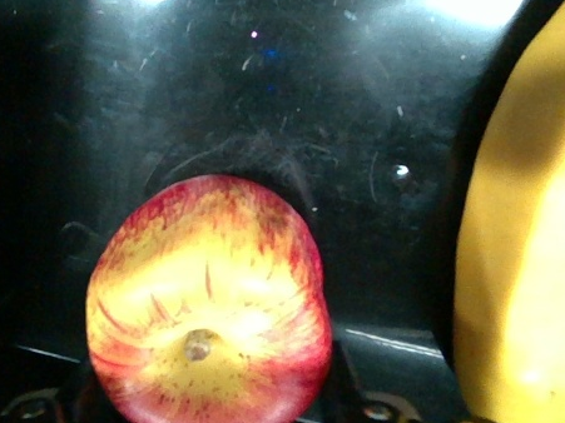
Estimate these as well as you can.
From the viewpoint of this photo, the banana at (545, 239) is 134 mm away.
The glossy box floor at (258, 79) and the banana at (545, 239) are 97 mm apart.
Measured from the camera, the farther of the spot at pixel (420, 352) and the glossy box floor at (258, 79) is the spot at pixel (420, 352).
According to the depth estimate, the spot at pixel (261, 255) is 118 mm from the camera.
